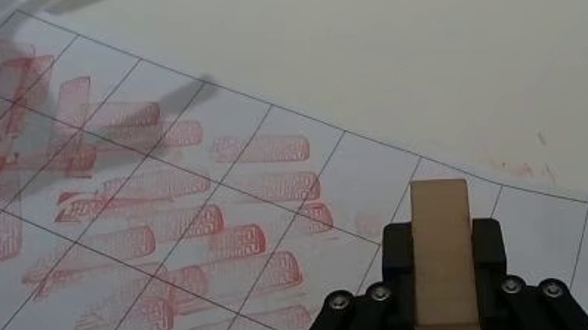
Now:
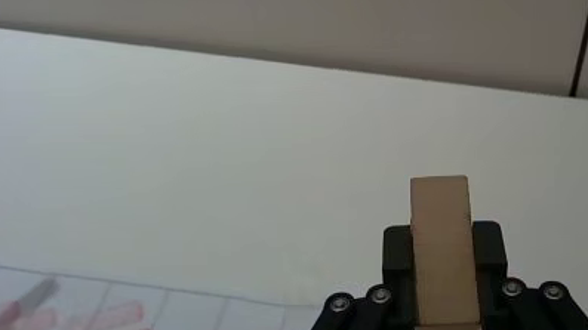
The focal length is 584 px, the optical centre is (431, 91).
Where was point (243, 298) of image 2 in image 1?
[439, 161]
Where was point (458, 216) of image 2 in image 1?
moved
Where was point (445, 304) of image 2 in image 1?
moved
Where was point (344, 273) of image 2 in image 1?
[577, 157]
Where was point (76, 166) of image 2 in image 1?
out of view
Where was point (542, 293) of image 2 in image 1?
on the gripper
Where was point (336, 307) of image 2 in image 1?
on the gripper
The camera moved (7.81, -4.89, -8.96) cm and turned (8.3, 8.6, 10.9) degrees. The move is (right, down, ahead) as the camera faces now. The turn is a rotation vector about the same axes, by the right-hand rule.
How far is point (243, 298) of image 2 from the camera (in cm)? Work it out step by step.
Same point in image 1: (439, 161)
Lens distortion: small
Without the rotation = (439, 161) rotated by (-8.3, -8.6, -10.9) degrees = (372, 255)
Parallax in x = 372 - 243 = 129 px
Pixels from centre = 372 - 431 = -59 px
Depth = (focal length × move right - pixels from centre × move ahead) / parallax = (584 × 7.81 - (-59) × (-8.96)) / 129 = (4561.04 - 528.64) / 129 = 4032.4 / 129 = 31.3 cm
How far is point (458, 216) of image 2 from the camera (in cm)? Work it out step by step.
Same point in image 1: it moved, so can't triangulate
Estimated depth ≈ 16.3 cm
